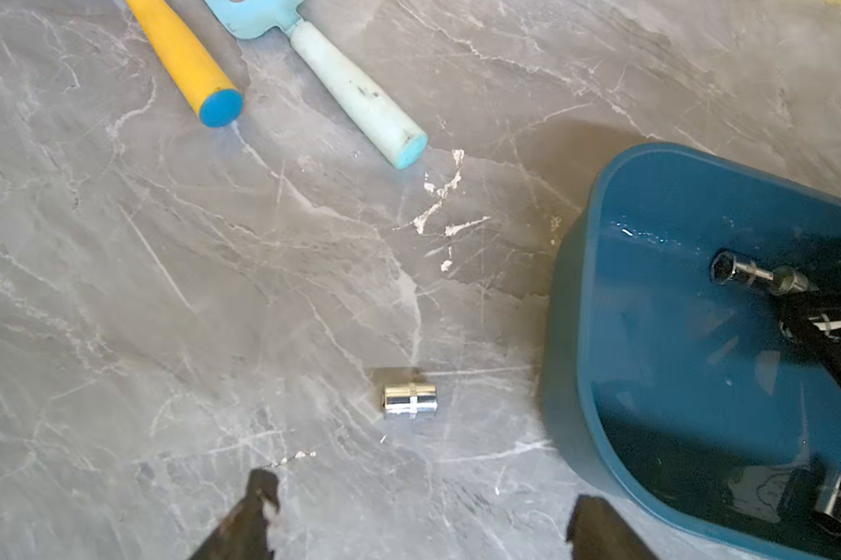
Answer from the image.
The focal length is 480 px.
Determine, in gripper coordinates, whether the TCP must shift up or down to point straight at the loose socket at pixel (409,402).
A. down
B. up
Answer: A.
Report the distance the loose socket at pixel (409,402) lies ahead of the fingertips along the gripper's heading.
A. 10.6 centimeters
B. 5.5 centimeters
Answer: A.
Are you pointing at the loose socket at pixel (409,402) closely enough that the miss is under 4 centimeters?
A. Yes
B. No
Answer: B.
